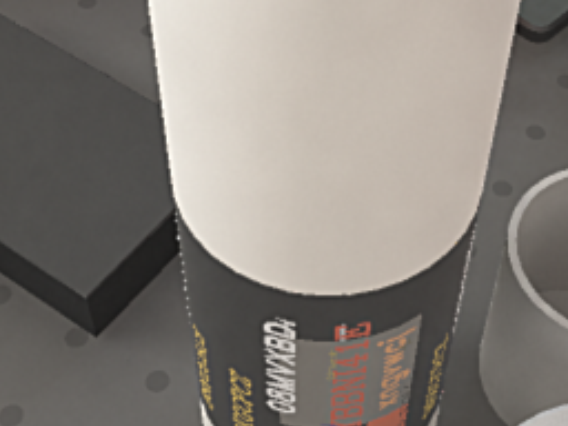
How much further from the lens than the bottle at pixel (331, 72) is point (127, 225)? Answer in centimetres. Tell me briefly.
Point (127, 225) sits 23.2cm further back.
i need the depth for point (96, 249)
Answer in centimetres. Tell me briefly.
45.8cm from the camera.
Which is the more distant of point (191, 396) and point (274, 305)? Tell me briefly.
My answer is point (191, 396).
